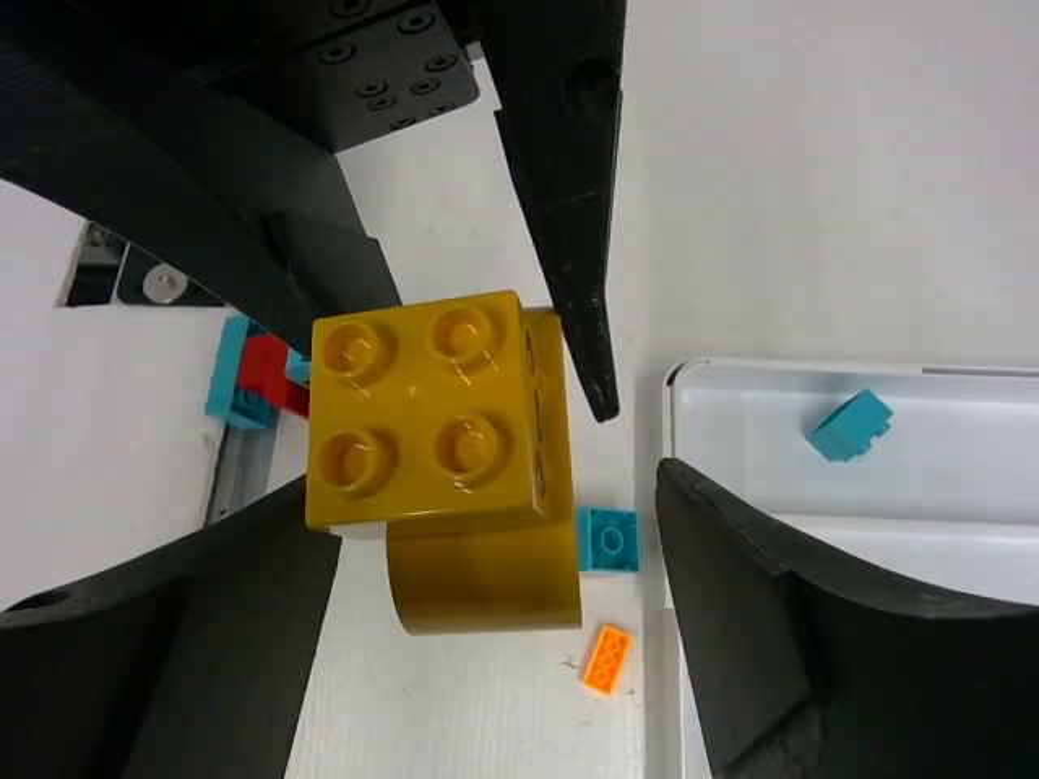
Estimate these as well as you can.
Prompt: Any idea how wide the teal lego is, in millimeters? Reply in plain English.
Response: 26mm

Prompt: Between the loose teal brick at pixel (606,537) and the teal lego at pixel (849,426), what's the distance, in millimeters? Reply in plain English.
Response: Straight line: 143mm.

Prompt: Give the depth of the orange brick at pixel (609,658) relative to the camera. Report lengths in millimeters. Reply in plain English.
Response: The depth is 335mm.

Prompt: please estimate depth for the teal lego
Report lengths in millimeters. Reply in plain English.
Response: It's 339mm away.

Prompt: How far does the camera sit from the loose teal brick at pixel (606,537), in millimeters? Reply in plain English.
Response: It's 328mm away.

